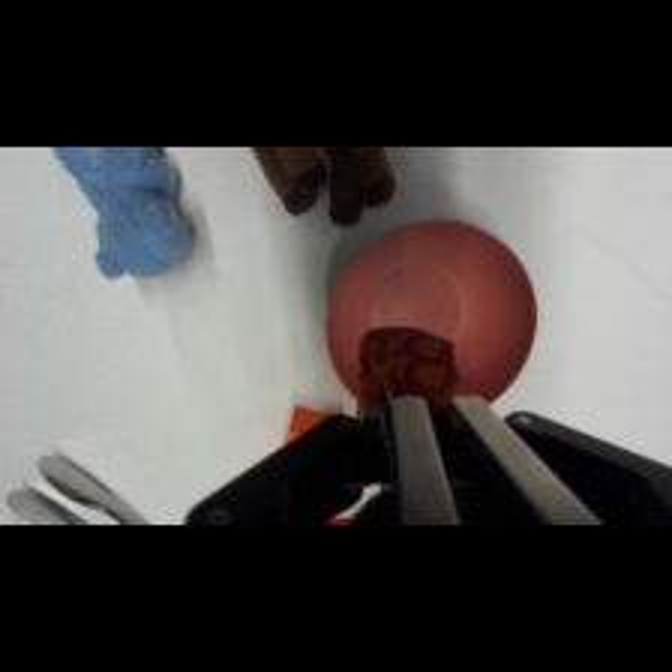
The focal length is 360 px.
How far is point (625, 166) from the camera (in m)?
0.326
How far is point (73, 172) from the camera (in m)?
0.288
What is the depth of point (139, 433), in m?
0.393
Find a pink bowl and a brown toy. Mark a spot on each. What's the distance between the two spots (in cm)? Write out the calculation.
Pink bowl: pixel (457, 283), depth ≈ 34.5 cm
Brown toy: pixel (358, 175), depth ≈ 29.7 cm
Difference in the image plane ≈ 12.6 cm
Depth difference = 34.5 - 29.7 = 4.8 cm
Distance = sqrt(difference in the image plane^2 + depth difference^2) = sqrt(12.6^2 + 4.8^2) = 13.5 cm
